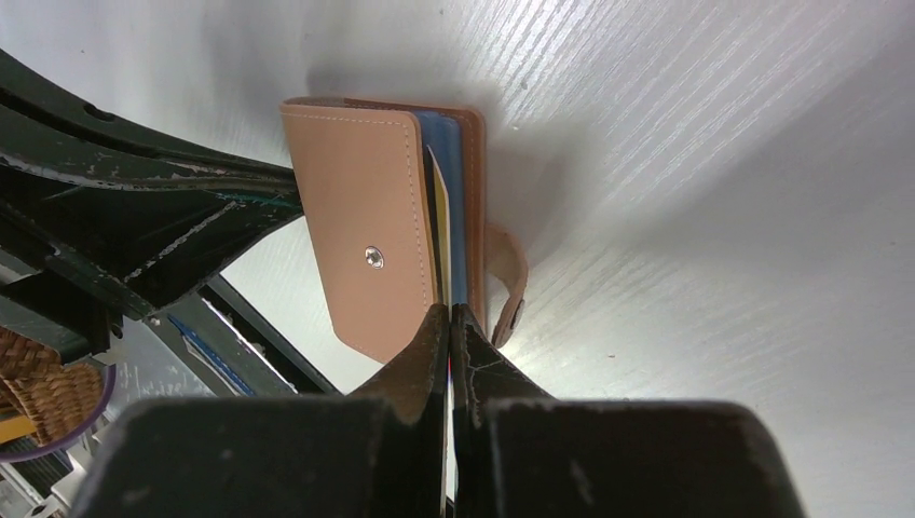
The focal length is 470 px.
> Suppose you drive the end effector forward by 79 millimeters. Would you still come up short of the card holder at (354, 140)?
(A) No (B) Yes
A
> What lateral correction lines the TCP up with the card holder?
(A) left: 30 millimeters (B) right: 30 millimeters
A
